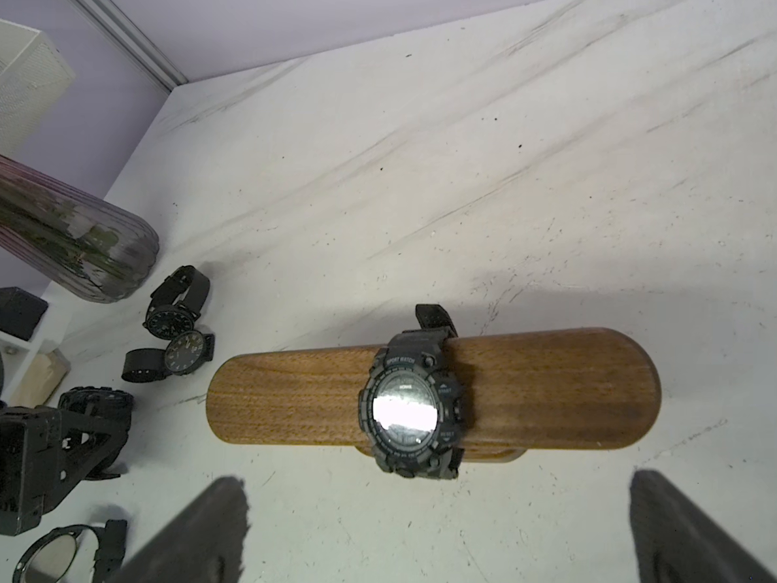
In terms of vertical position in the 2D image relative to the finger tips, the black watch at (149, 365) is further up.
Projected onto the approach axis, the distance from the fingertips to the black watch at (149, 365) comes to 25.3 cm.
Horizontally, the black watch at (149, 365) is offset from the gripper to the left.
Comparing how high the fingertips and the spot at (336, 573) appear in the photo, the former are higher.
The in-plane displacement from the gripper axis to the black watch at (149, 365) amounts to 26.4 cm to the left and 18.6 cm down.
